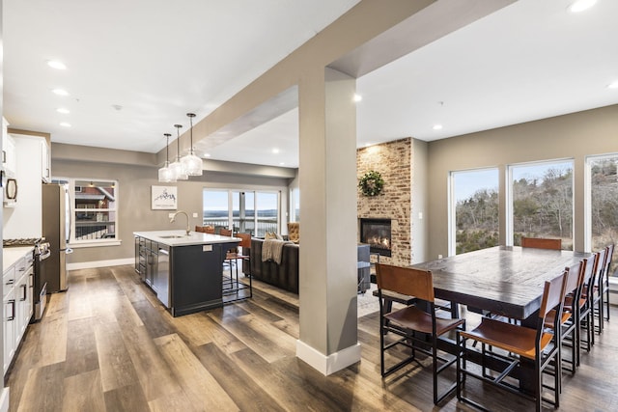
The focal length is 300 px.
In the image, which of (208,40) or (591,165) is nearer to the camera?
(208,40)

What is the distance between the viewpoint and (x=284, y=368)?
2.46m

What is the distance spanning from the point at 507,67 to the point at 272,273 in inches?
164

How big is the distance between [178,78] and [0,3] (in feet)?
5.17

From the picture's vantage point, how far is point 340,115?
2.41 m

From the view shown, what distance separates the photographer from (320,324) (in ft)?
7.80

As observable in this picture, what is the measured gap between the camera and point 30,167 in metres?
4.39

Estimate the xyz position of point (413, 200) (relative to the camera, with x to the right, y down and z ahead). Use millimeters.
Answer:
(2046, -113, 5926)

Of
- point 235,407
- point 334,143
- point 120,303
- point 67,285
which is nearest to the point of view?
point 235,407

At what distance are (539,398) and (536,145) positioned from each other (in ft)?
14.4

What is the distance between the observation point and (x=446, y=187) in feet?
19.6

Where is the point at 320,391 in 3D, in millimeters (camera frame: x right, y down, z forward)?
(78, 1309, 2143)

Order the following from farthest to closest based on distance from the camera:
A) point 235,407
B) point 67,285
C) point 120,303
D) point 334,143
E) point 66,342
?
point 67,285 > point 120,303 > point 66,342 > point 334,143 > point 235,407

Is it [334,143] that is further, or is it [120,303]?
[120,303]

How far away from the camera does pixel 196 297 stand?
386 cm

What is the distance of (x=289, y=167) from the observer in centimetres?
962

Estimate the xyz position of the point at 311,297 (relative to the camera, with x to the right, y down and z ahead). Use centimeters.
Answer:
(2, 75, 247)

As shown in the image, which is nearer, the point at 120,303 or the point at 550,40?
the point at 550,40

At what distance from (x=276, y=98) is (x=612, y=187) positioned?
477 centimetres

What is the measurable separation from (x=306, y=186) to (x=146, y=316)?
2.71 m

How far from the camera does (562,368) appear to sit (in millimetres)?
2395

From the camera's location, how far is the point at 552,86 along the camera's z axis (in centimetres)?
345

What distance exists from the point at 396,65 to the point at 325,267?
2.07 m
